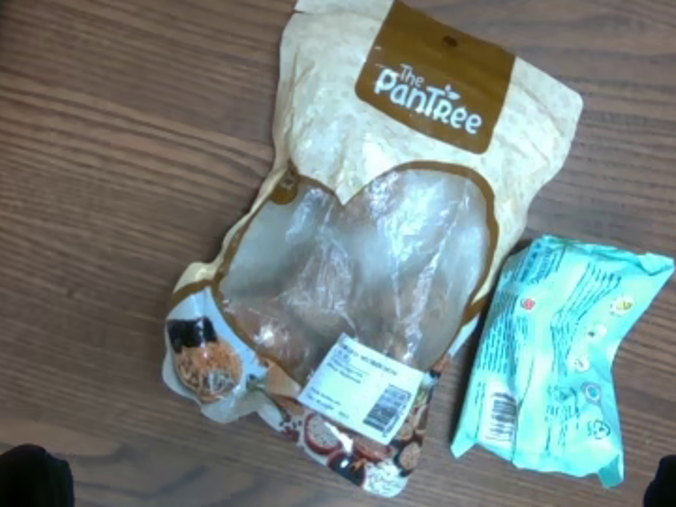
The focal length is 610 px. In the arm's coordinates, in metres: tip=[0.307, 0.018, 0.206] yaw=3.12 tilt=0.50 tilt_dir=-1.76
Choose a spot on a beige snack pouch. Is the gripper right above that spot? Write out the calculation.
Beige snack pouch: pixel (320, 323)
Spot straight below the gripper: (312, 354)
Error right in the image: about 0.004 m
Error up in the image: about 0.014 m
Image right, in the arm's axes = (cos(yaw), sin(yaw)) = (cos(3.12), sin(3.12)) = (-1.000, 0.022)
Image up, in the arm's axes = (-sin(yaw), cos(yaw)) = (-0.022, -1.000)
Move = error right * image right + error up * image up = 0.004 * (-1.000, 0.022) + 0.014 * (-0.022, -1.000) = (-0.004, -0.014) m
Goal = tip + move = (0.307, 0.018) + (-0.004, -0.014) = (0.303, 0.004) m
Length of the move = sqrt((-0.004)^2 + (-0.014)^2) = 0.015 m
Lined up (within 0.02 m)? 0.015 < 0.02, so yes
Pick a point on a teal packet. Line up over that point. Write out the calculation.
Teal packet: pixel (579, 290)
Spot straight below the gripper: (312, 354)
Error right in the image: about 0.124 m
Error up in the image: about 0.030 m
Image right, in the arm's axes = (cos(yaw), sin(yaw)) = (cos(3.12), sin(3.12)) = (-1.000, 0.022)
Image up, in the arm's axes = (-sin(yaw), cos(yaw)) = (-0.022, -1.000)
Move = error right * image right + error up * image up = 0.124 * (-1.000, 0.022) + 0.030 * (-0.022, -1.000) = (-0.125, -0.027) m
Goal = tip + move = (0.307, 0.018) + (-0.125, -0.027) = (0.182, -0.009) m
Length of the move = sqrt((-0.125)^2 + (-0.027)^2) = 0.128 m
Lined up already (within 0.02 m)? 0.128 >= 0.02, so no
